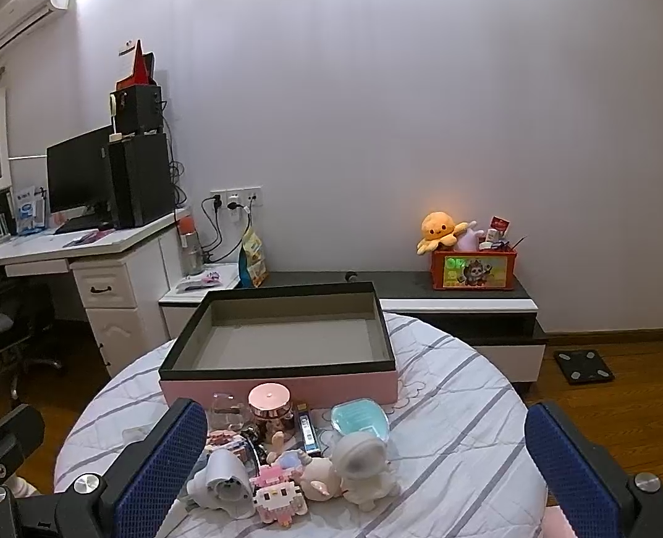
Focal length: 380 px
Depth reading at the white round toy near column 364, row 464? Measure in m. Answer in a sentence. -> The camera sees the white round toy near column 364, row 464 at a depth of 0.3m.
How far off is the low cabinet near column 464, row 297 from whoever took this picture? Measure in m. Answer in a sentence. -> From the viewpoint of this photo, the low cabinet near column 464, row 297 is 1.4m away.
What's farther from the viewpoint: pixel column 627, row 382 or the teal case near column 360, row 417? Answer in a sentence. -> Of pixel column 627, row 382 and the teal case near column 360, row 417, the more distant from the viewpoint is pixel column 627, row 382.
